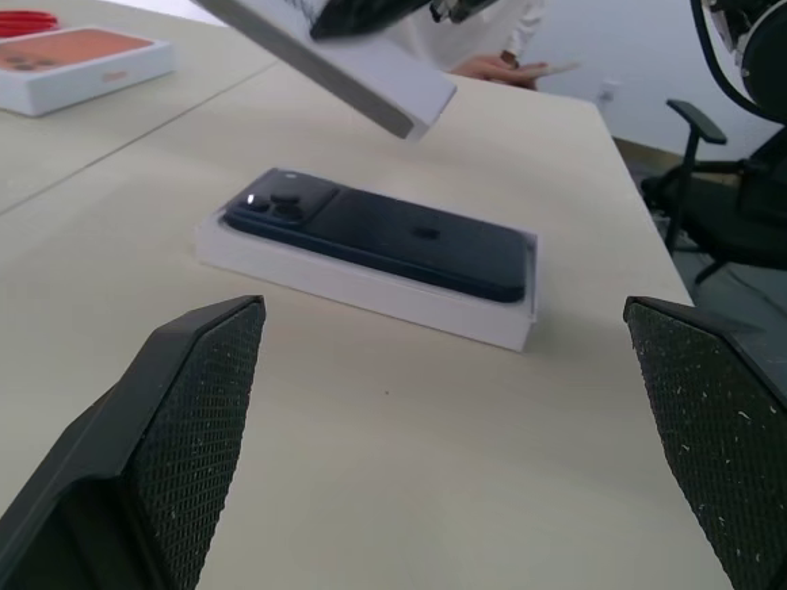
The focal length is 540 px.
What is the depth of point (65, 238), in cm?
27.9
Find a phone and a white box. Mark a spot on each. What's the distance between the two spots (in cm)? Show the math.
Phone: pixel (438, 248), depth: about 27.8 cm
White box: pixel (503, 325), depth: about 25.4 cm
Difference across the image: about 4.7 cm
Depth difference = 27.8 - 25.4 = 2.4 cm
Distance = sqrt(difference across the image^2 + depth difference^2) = sqrt(4.7^2 + 2.4^2) = 5.3 cm
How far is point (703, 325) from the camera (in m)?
0.080
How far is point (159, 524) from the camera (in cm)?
6.1
